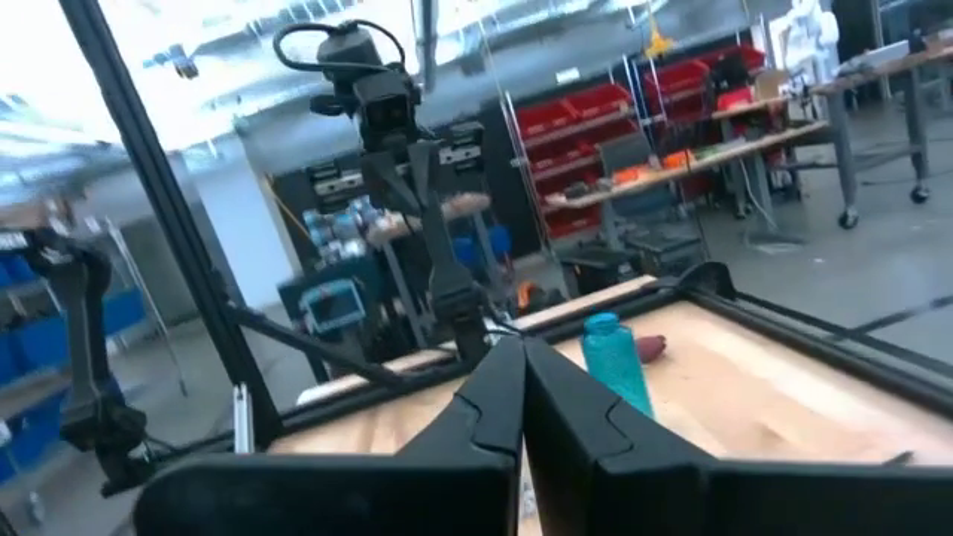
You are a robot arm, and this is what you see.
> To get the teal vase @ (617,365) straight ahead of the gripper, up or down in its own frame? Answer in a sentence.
For pointing at the teal vase @ (617,365), the required vertical shift in the end effector's frame is down.
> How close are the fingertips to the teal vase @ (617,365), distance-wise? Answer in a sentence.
The distance separating the teal vase @ (617,365) from the fingertips is 0.392 meters.
